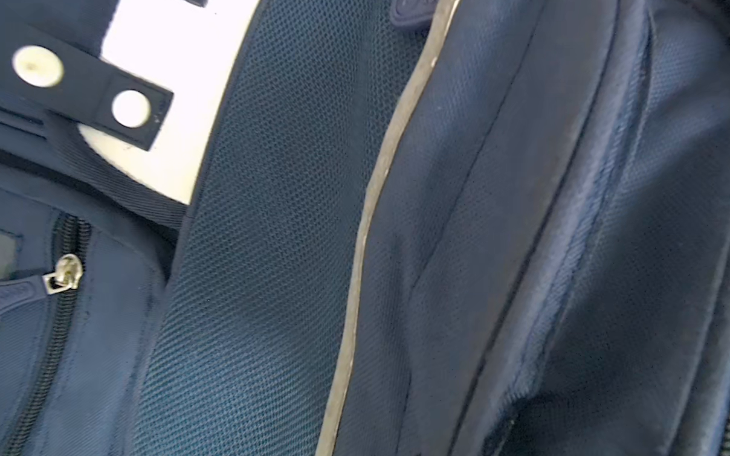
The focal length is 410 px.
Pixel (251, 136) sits 164 mm from the camera.
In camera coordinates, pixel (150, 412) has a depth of 167 mm.
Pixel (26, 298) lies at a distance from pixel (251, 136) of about 124 mm.
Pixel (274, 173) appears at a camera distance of 163 mm.
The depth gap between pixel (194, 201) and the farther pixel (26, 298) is 37 mm.
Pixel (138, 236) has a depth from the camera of 199 mm.
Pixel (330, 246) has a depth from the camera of 157 mm.
